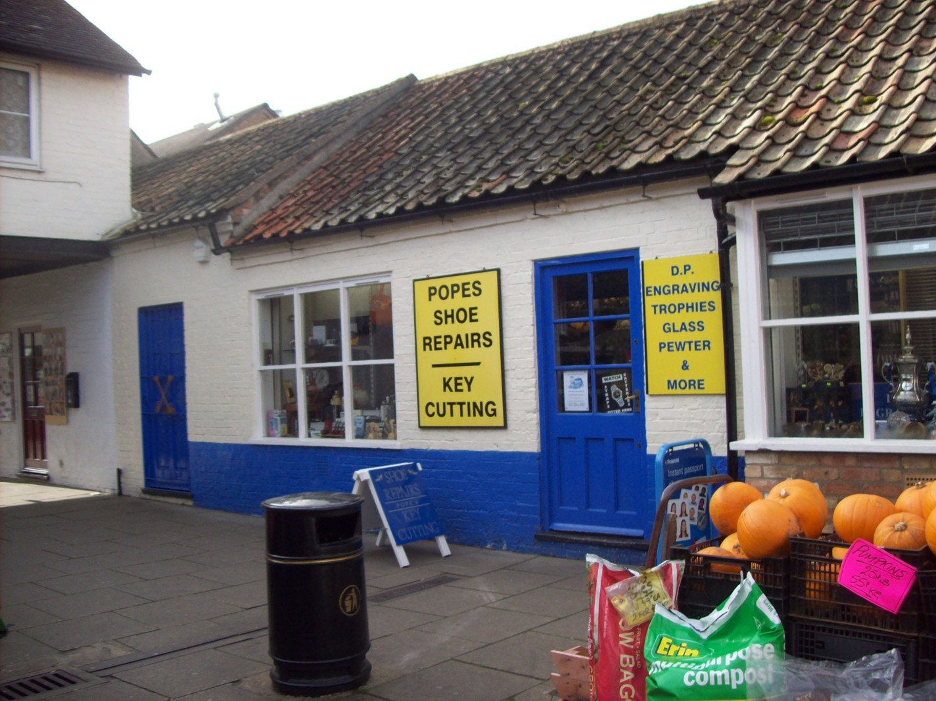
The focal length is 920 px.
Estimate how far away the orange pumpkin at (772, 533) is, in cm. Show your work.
Endpoints: (736, 529), (800, 529)
Real size: about 28.3 cm
Size in the image = 800 - 736 = 64 px
Depth = focal length * real size / size in the image = 920 * 28.3 / 64 = 406.8 cm
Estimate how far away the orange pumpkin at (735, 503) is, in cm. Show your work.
Endpoints: (756, 488), (719, 533)
Real size: about 29.6 cm
Size in the image = sqrt((756 - 719)^2 + (533 - 488)^2) = 58 px
Depth = focal length * real size / size in the image = 920 * 29.6 / 58 = 469.5 cm
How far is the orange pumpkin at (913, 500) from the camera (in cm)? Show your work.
Endpoints: (895, 502), (935, 502)
Real size: about 18.6 cm
Size in the image = 935 - 895 = 40 px
Depth = focal length * real size / size in the image = 920 * 18.6 / 40 = 427.8 cm
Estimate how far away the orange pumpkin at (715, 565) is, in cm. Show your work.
Endpoints: (697, 551), (741, 557)
Real size: about 20.5 cm
Size in the image = sqrt((741 - 697)^2 + (557 - 551)^2) = 44 px
Depth = focal length * real size / size in the image = 920 * 20.5 / 44 = 428.6 cm
